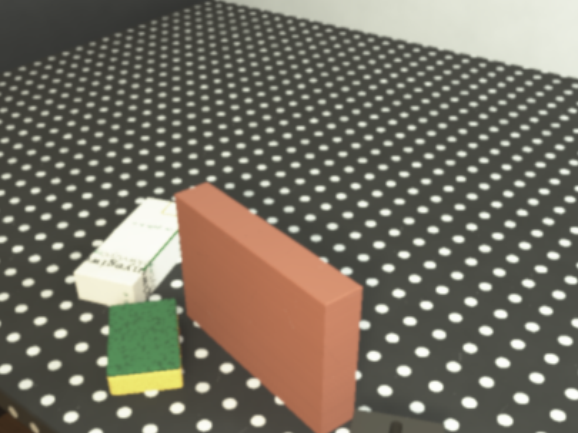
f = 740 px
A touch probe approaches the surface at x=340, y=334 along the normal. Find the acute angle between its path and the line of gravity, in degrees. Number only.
90
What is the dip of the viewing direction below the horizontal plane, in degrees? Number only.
31
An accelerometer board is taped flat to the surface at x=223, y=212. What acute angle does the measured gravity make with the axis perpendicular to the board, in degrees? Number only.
0
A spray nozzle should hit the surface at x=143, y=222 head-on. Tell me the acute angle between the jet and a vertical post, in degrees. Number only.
0
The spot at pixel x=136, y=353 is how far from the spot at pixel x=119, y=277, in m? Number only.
0.116
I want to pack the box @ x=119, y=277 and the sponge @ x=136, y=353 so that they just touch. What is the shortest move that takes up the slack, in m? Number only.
0.020
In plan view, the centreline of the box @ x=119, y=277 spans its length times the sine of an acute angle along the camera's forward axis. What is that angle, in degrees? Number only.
71
